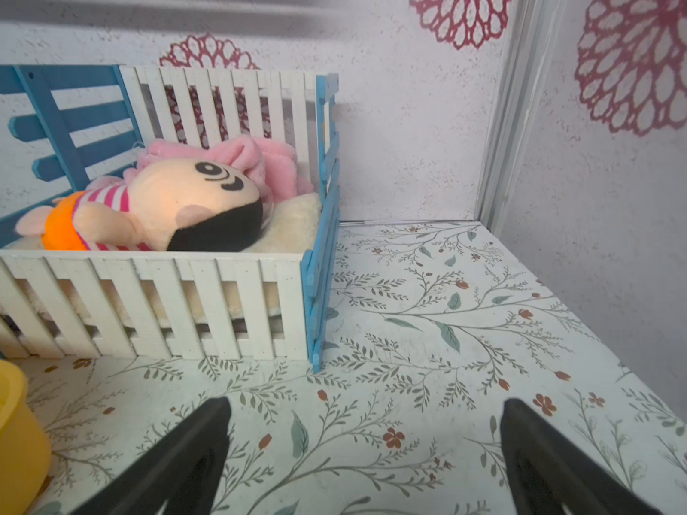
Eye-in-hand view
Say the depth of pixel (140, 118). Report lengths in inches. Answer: 16.6
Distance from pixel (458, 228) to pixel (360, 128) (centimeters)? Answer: 22.9
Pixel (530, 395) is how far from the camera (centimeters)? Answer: 23.2
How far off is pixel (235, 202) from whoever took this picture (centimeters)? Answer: 26.3
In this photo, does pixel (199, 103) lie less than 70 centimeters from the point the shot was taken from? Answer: Yes
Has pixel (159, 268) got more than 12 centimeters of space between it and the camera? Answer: Yes
